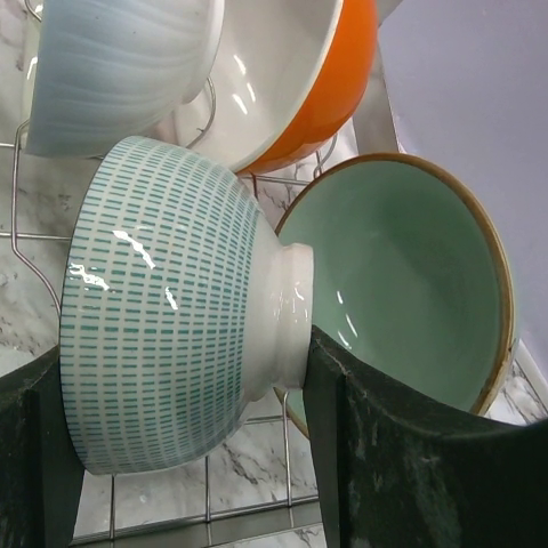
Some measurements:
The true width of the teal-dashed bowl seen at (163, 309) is 6.4 cm.
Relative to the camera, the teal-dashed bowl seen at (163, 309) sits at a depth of 10.4 cm.
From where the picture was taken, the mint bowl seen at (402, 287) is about 19.3 cm away.
